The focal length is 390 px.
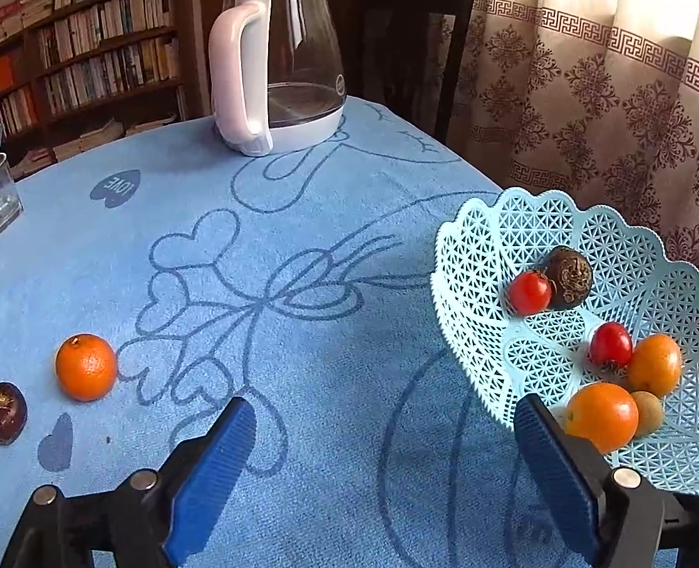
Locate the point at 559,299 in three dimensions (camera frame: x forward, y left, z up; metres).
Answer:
(0.223, -0.135, -0.009)

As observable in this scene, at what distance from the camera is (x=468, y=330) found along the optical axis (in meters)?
0.198

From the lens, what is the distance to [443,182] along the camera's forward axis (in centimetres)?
33.3

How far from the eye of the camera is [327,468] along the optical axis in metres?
0.164

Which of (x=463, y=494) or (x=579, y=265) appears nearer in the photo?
(x=463, y=494)

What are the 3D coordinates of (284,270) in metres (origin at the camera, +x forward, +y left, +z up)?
(0.256, 0.044, 0.009)

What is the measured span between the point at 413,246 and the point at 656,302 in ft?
0.616

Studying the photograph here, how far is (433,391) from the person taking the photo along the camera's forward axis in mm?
194

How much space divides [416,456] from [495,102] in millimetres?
1055

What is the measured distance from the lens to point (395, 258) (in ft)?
0.871

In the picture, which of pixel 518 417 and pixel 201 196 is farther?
pixel 201 196

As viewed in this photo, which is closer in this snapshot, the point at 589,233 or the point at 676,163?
the point at 589,233

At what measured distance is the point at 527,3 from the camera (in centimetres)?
73.1

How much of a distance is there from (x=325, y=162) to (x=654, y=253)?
0.984 ft

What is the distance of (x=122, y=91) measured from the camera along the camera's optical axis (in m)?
1.441

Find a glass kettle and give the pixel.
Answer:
(279,65)

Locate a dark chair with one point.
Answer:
(408, 46)

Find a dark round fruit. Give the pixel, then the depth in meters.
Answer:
(570,270), 0.220 meters

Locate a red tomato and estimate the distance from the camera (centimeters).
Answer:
(530, 294), 21.6 centimeters

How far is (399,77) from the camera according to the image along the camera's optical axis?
113.2 centimetres

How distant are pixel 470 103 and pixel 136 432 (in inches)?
47.23
